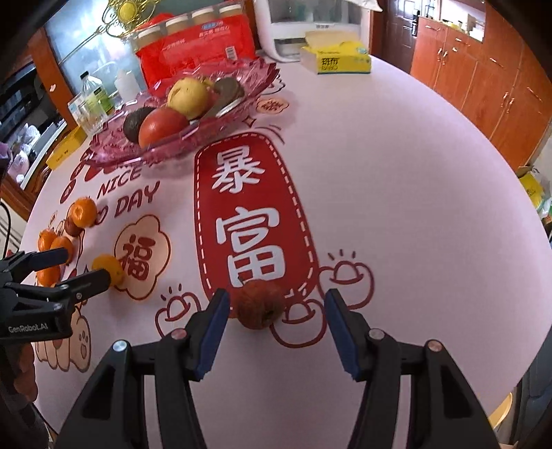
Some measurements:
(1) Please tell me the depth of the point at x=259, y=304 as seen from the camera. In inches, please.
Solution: 4.8 inches.
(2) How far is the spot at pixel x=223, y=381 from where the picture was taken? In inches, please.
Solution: 4.7 inches.
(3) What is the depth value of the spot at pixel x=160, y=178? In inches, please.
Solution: 8.7 inches.
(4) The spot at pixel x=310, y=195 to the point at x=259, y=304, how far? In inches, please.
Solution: 4.2 inches.
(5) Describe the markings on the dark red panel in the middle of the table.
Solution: It has large white Chinese characters on a dark red background.
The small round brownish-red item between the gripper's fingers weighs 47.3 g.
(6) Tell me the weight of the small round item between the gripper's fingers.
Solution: 47.3 g
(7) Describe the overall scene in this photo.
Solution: A pale table with a red decorated cloth or print on it holds a red tray of fruit, some small orange fruits and a small round brownish-red item near the middle. Black gripper fingers reach in from the bottom, and another black gripper is at the left edge. Wooden cabinets and other household items are visible in the background.
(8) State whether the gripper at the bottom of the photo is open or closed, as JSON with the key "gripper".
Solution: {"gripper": "open"}
